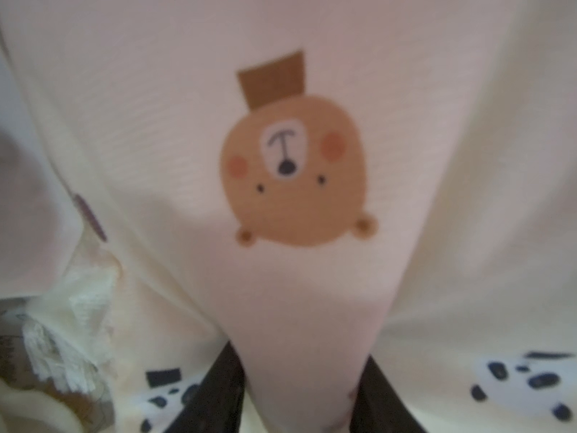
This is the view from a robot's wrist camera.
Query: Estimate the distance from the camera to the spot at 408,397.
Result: Approx. 11.0 cm
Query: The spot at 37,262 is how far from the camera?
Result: Approx. 11.4 cm
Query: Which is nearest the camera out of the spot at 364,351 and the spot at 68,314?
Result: The spot at 364,351
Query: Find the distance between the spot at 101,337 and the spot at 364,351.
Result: Approx. 11.9 cm
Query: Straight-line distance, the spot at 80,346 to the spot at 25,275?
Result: Approx. 4.0 cm
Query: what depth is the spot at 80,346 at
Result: Approx. 12.3 cm
